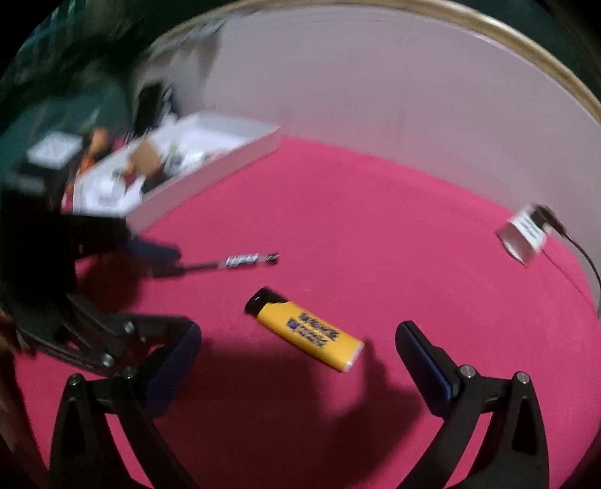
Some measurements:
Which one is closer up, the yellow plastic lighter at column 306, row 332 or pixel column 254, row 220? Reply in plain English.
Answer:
Out of the yellow plastic lighter at column 306, row 332 and pixel column 254, row 220, closest to the camera is the yellow plastic lighter at column 306, row 332.
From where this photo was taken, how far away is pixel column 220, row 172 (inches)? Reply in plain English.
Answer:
From where the picture was taken, pixel column 220, row 172 is about 10.6 in away.
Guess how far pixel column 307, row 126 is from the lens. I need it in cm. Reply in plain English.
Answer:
Pixel column 307, row 126 lies at roughly 35.9 cm from the camera.
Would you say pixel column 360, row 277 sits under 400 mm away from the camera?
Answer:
yes
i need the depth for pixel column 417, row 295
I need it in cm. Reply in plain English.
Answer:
Relative to the camera, pixel column 417, row 295 sits at a depth of 18.2 cm.
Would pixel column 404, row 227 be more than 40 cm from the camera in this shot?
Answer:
no
